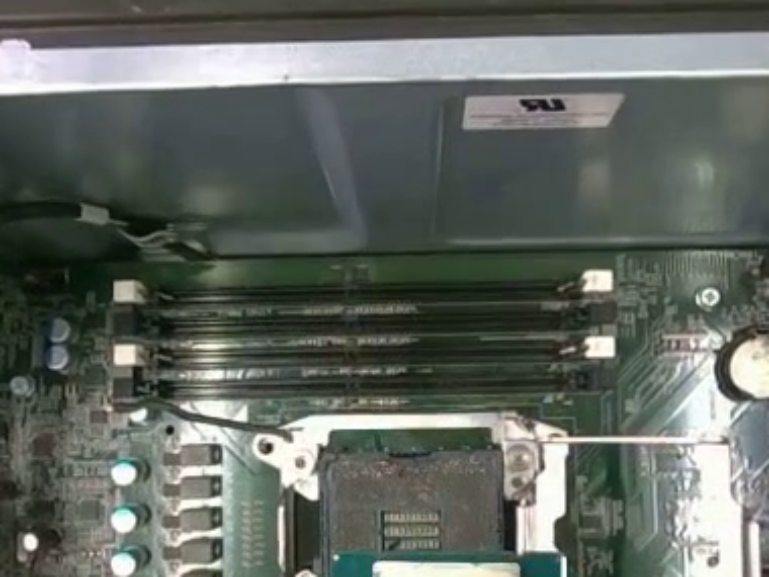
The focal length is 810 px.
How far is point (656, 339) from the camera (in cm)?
26.4
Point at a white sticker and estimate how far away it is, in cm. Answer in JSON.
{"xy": [581, 110], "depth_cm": 15.7}
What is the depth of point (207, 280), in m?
0.268
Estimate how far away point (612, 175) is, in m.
0.197
